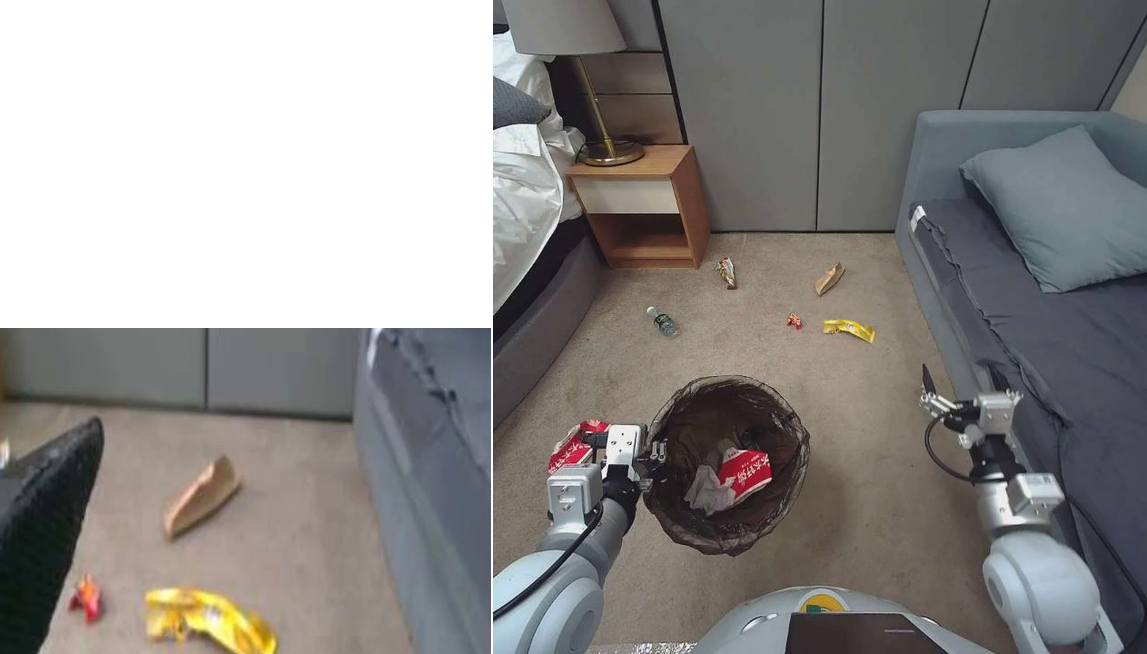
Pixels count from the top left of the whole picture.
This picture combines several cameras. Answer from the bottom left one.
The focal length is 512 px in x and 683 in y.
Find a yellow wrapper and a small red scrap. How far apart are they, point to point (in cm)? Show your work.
Yellow wrapper: at (210, 622), depth ≈ 71.2 cm
Small red scrap: at (85, 599), depth ≈ 76.1 cm
Offset in the image plane ≈ 19.5 cm
Depth offset = 76.1 - 71.2 = 4.9 cm
Distance = √(offset in the image plane² + depth offset²) = √(19.5² + 4.9²) = 20.1 cm
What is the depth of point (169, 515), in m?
0.918
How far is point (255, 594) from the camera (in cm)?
82.2
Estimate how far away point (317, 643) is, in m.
0.739
